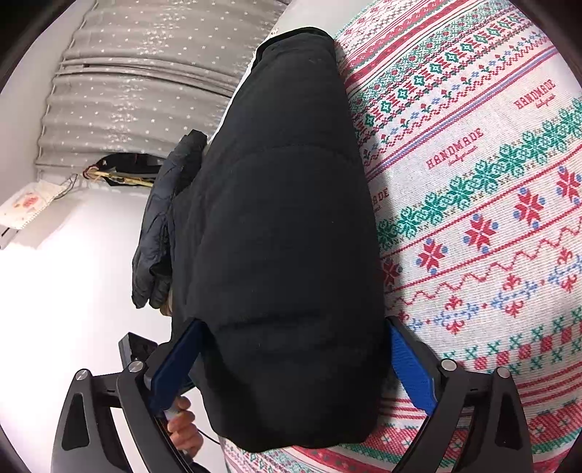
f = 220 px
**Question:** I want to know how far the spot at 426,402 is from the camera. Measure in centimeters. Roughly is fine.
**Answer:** approximately 6 centimeters

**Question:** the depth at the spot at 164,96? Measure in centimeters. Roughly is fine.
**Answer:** approximately 127 centimeters

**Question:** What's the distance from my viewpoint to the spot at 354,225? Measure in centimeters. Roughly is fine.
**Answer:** approximately 11 centimeters

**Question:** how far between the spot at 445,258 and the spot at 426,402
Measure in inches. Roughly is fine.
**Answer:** approximately 3 inches

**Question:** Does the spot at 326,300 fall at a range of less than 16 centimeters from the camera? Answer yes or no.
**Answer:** yes

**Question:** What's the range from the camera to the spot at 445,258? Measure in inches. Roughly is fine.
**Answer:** approximately 4 inches

